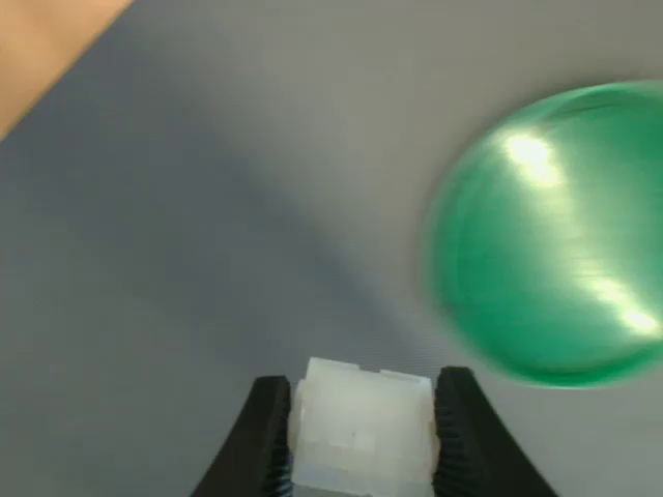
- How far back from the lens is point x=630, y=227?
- about 7.1 inches
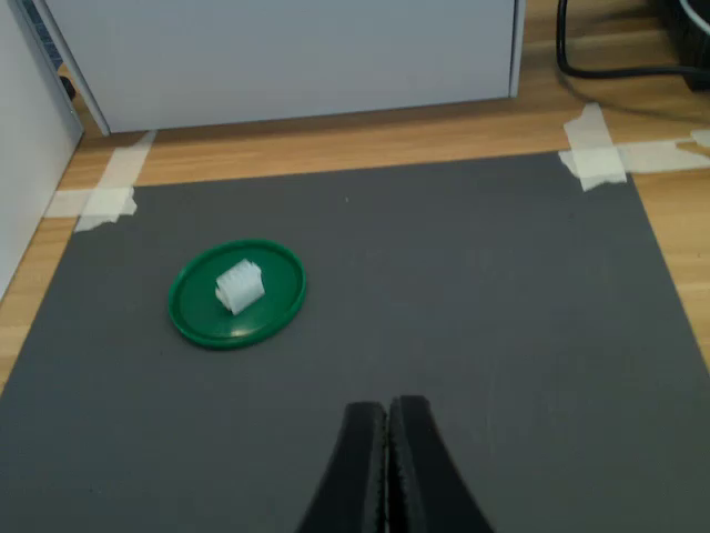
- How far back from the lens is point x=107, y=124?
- about 22.8 inches
